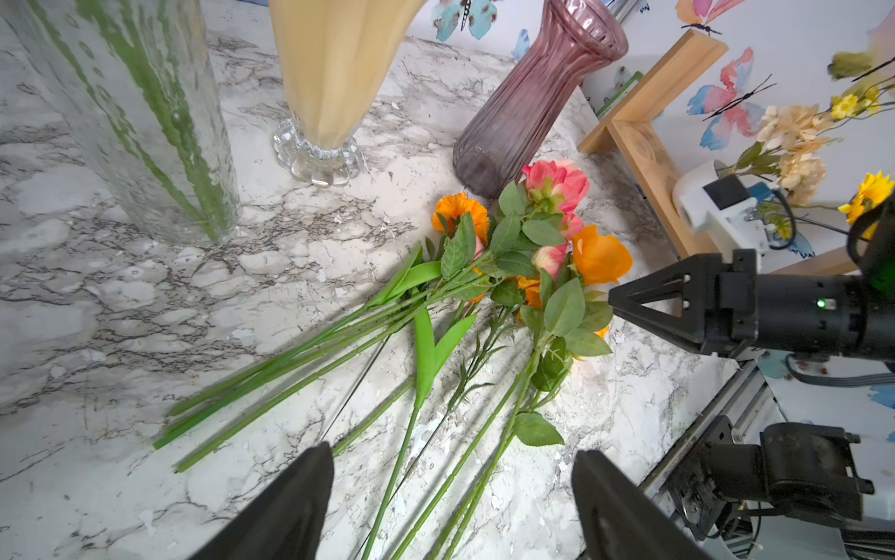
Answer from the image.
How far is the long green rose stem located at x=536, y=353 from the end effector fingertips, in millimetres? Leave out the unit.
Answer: 276
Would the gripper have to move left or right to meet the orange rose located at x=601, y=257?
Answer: right
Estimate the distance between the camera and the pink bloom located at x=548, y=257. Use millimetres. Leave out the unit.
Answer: 359
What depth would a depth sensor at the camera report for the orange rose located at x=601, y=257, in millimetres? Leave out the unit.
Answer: 349
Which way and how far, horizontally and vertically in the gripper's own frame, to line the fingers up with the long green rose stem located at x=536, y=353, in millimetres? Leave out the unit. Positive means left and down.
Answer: [-95, 135]
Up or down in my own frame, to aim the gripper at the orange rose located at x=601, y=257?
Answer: down
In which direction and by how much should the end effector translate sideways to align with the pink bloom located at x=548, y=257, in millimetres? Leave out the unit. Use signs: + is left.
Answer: -111
